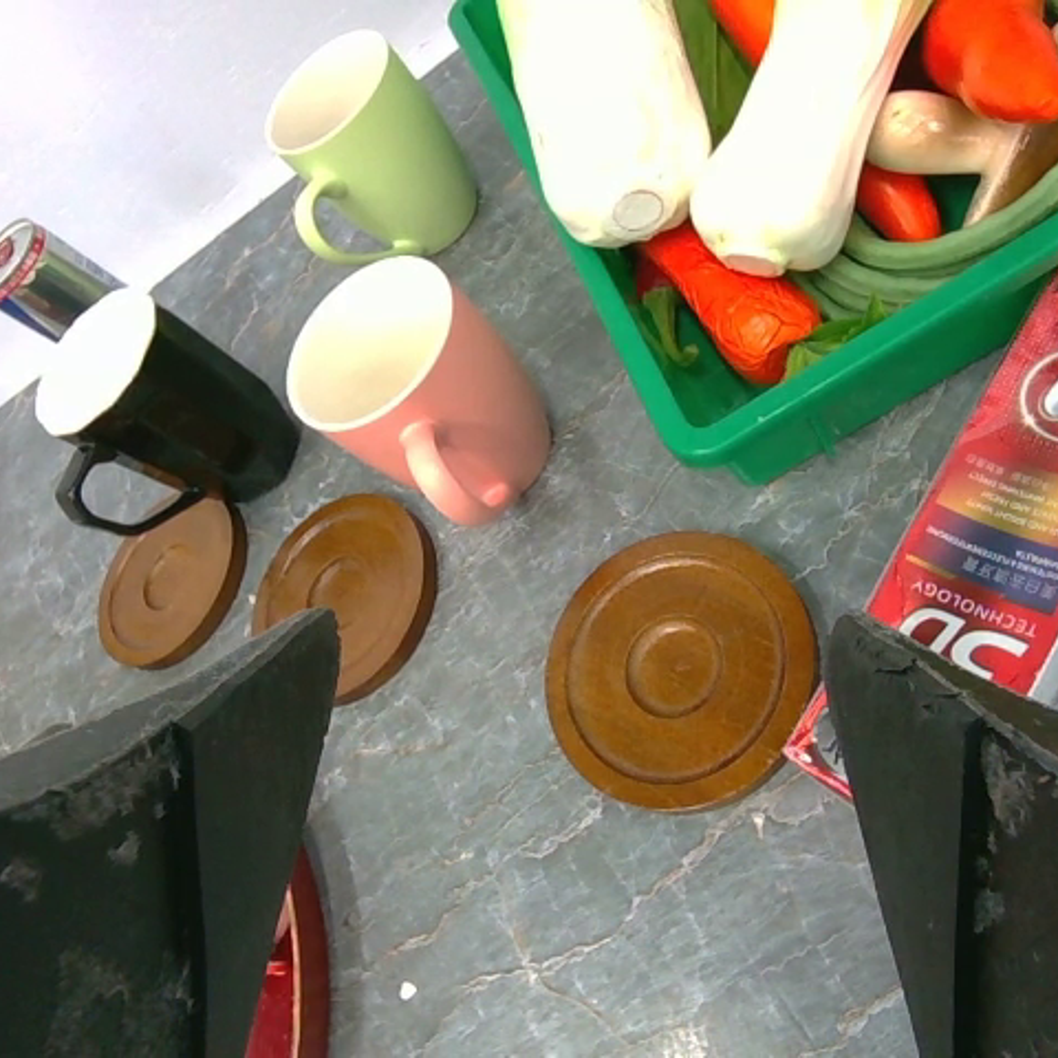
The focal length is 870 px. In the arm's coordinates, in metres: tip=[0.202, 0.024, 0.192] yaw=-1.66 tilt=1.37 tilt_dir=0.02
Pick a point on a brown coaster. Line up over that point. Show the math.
Brown coaster: at (684, 651)
Where the gripper would land: (800, 775)
Gap right in the image: about -0.046 m
Gap up in the image: about 0.056 m
Image right, in the arm's axes = (cos(yaw), sin(yaw)) = (cos(-1.66), sin(-1.66)) = (-0.089, -0.996)
Image up, in the arm's axes = (-sin(yaw), cos(yaw)) = (0.996, -0.089)
Move = gap right * image right + gap up * image up = -0.046 * (-0.089, -0.996) + 0.056 * (0.996, -0.089) = (0.060, 0.041) m
Target = tip + move = (0.202, 0.024) + (0.060, 0.041) = (0.262, 0.065) m
Length of the move = sqrt(0.060^2 + 0.041^2) = 0.073 m
Lined up to begin with (within 0.02 m)? 0.073 >= 0.02, so no
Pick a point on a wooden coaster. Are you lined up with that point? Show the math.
Wooden coaster: at (175, 578)
Where the gripper would land: (800, 775)
Gap right in the image: about -0.354 m
Gap up in the image: about 0.149 m
Image right, in the arm's axes = (cos(yaw), sin(yaw)) = (cos(-1.66), sin(-1.66)) = (-0.089, -0.996)
Image up, in the arm's axes = (-sin(yaw), cos(yaw)) = (0.996, -0.089)
Move = gap right * image right + gap up * image up = -0.354 * (-0.089, -0.996) + 0.149 * (0.996, -0.089) = (0.180, 0.339) m
Target = tip + move = (0.202, 0.024) + (0.180, 0.339) = (0.382, 0.363) m
Length of the move = sqrt(0.180^2 + 0.339^2) = 0.384 m
Lined up (within 0.02 m)? 0.384 >= 0.02, so no
